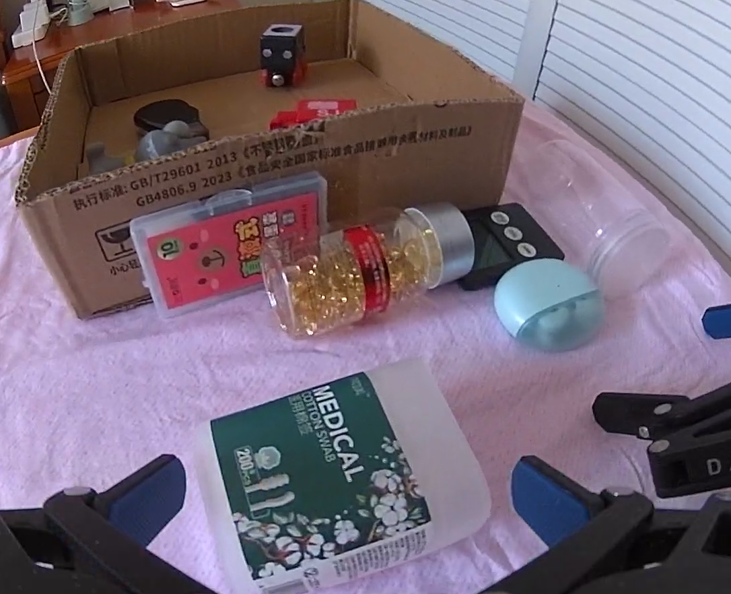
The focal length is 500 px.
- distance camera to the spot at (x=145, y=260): 20 cm
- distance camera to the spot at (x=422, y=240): 22 cm
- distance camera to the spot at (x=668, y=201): 51 cm
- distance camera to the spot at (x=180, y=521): 16 cm
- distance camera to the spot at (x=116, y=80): 36 cm
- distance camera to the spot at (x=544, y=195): 32 cm
